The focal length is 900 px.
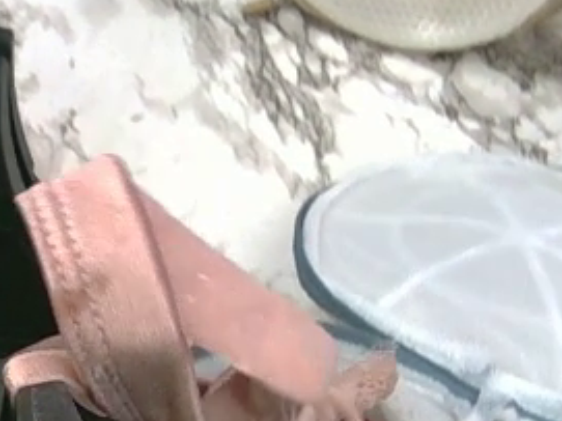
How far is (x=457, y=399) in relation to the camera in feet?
0.97

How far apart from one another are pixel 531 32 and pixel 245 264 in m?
0.17

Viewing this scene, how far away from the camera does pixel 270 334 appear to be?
147 mm

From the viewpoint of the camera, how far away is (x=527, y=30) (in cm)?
45.9

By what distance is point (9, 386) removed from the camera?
0.408ft

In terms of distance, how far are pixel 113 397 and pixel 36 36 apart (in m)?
0.40

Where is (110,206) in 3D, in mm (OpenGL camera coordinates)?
(-26, 1, -135)

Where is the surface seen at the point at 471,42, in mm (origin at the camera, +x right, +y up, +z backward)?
(81, 74, -439)

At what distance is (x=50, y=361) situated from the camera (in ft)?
0.44

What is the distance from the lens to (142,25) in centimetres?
48.9

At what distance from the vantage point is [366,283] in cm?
33.6

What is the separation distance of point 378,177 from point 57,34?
0.672 ft

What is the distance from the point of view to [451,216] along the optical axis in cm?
36.5

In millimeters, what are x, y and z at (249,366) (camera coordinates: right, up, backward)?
(-5, -25, -145)

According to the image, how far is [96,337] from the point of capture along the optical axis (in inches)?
5.35

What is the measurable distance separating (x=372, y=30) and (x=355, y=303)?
0.17 meters
